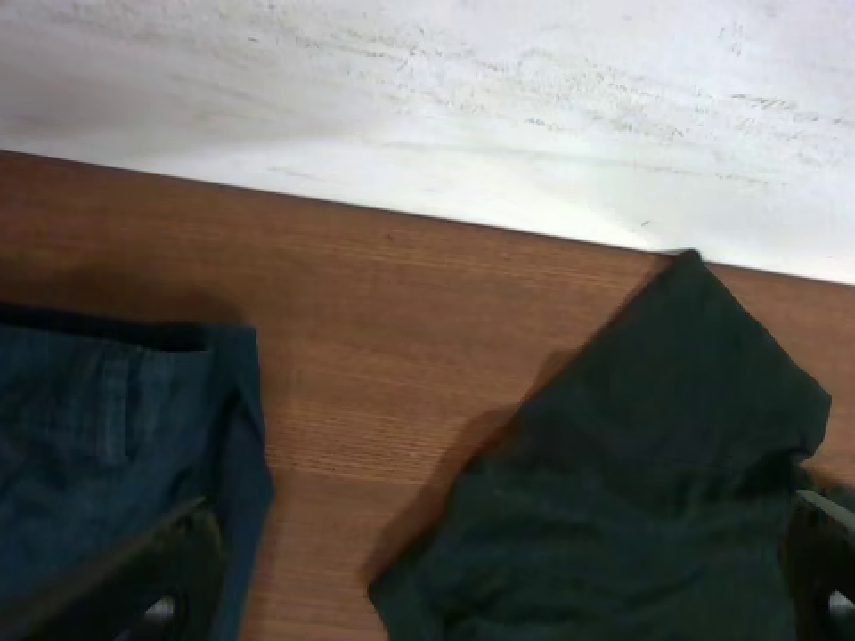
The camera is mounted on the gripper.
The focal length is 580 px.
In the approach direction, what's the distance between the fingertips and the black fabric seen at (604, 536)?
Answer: 0.154 meters
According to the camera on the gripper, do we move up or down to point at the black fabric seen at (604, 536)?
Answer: down
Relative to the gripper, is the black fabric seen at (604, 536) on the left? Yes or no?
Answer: no
